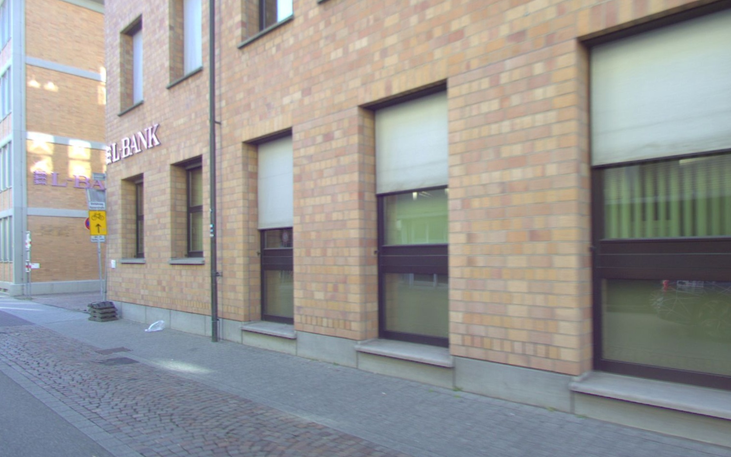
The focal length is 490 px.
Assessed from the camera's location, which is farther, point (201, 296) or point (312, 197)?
point (201, 296)

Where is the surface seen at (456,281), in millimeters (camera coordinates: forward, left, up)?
(6020, -1147, -642)

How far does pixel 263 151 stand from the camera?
8851mm

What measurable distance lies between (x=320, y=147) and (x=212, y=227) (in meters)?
3.03

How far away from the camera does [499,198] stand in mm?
5081

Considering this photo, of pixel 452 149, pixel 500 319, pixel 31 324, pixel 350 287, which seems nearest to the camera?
pixel 500 319

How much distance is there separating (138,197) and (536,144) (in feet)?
37.6

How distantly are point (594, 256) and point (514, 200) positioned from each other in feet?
3.10

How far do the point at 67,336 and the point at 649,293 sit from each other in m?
11.0

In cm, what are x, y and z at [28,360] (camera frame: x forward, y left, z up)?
(788, 533, -203)

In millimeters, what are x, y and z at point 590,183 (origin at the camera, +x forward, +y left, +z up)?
(4652, -2193, 427)

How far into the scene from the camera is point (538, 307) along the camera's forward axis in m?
4.74

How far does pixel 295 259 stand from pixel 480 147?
139 inches

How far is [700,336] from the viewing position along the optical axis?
4.15m

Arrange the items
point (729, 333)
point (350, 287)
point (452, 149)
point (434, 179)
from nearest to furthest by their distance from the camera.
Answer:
point (729, 333) < point (452, 149) < point (434, 179) < point (350, 287)

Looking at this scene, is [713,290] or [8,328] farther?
[8,328]

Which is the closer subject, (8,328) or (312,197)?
(312,197)

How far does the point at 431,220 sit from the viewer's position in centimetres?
642

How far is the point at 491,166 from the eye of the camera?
5163mm

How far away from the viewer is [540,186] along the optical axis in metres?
4.78

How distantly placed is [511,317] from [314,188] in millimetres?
3606

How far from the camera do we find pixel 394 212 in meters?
6.93

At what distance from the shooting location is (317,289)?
723cm
